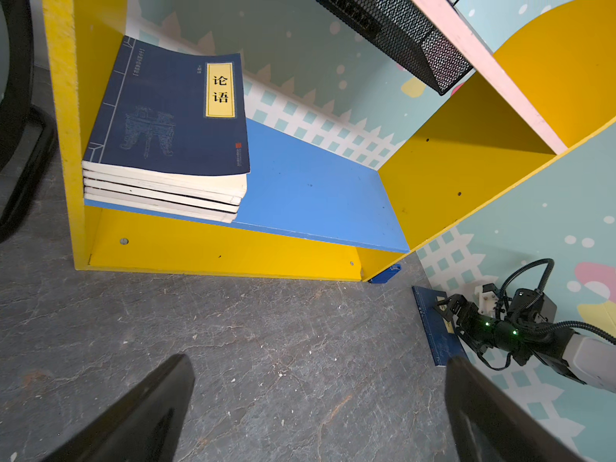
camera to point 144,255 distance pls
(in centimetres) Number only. 36.4
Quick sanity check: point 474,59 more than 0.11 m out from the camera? yep
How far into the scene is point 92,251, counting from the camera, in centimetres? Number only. 33.3
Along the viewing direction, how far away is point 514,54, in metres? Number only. 0.384
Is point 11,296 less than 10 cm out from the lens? nope
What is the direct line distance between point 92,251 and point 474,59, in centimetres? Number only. 45.0
